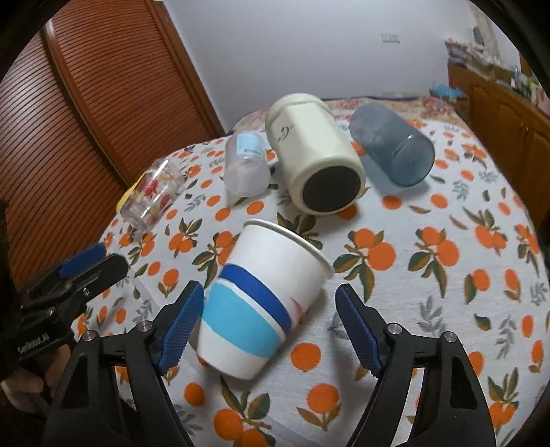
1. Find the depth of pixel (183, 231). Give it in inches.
Relative to the camera, pixel (183, 231) sits at a depth of 10 in.
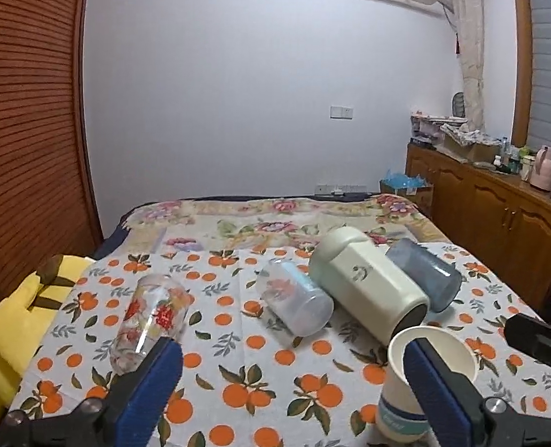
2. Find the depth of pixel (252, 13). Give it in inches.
Relative to the camera, pixel (252, 13) sits at a depth of 70 in.
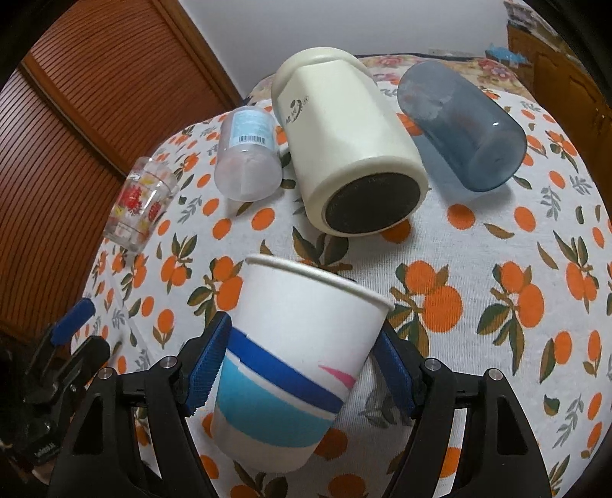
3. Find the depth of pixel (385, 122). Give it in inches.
Relative to the camera, pixel (385, 122) sits at a depth of 4 in.
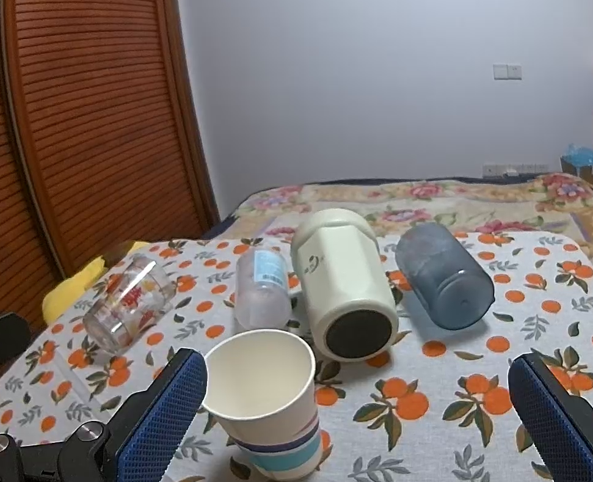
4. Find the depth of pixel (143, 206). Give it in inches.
Relative to the camera, pixel (143, 206) sits at a depth of 47 in.
